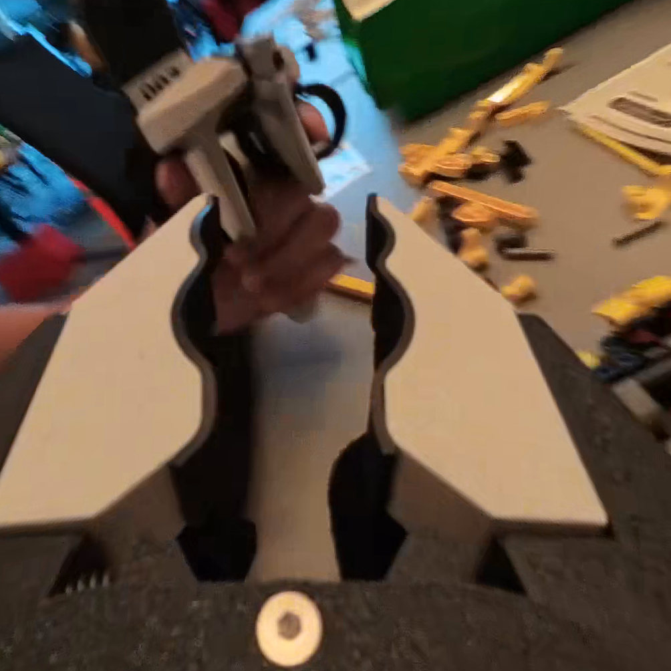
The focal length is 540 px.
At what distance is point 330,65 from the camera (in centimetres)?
71.3

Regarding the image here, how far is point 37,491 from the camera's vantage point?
0.07 metres

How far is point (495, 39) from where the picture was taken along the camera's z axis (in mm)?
409

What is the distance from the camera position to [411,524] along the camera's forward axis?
0.266 feet

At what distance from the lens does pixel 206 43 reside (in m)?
3.88

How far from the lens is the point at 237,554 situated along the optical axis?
0.790 ft

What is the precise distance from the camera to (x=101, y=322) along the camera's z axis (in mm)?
89

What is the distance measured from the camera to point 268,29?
123.3 cm

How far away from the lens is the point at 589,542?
67mm

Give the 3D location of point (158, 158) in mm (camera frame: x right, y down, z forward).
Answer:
(-69, -70, 195)
